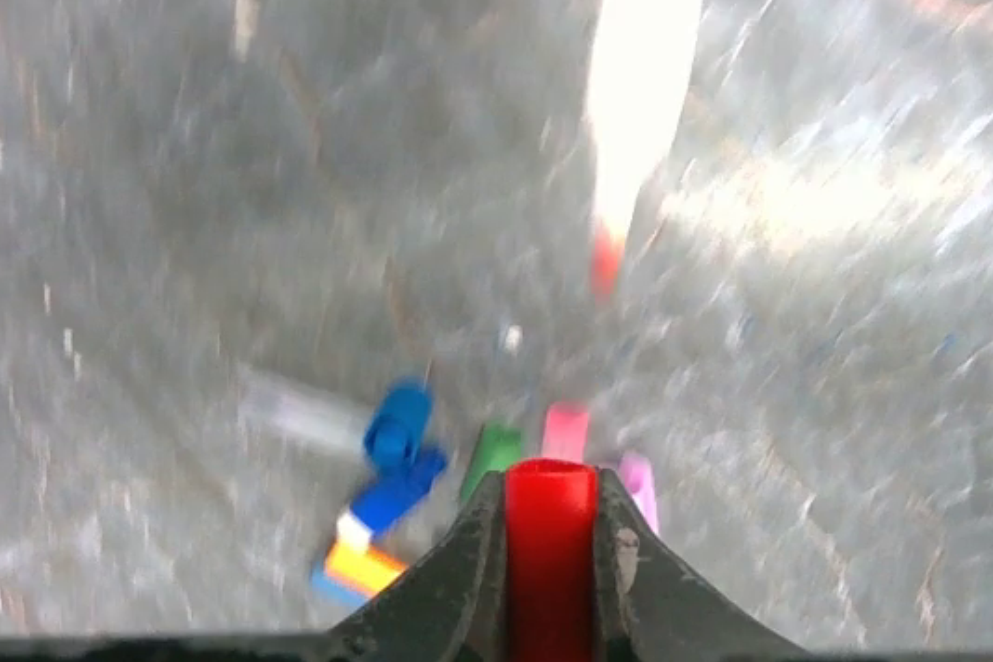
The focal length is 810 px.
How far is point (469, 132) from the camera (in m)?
0.215
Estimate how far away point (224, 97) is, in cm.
21.2
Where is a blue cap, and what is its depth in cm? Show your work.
Location: (400, 421)
Opposite edges: (382, 472), (413, 380)
Size in the image = sqrt((413 - 382)^2 + (472 - 380)^2) = 97 px
Real size: about 2.9 cm
Depth = focal length * real size / size in the image = 810 * 2.9 / 97 = 24.2 cm
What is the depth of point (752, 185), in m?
0.221
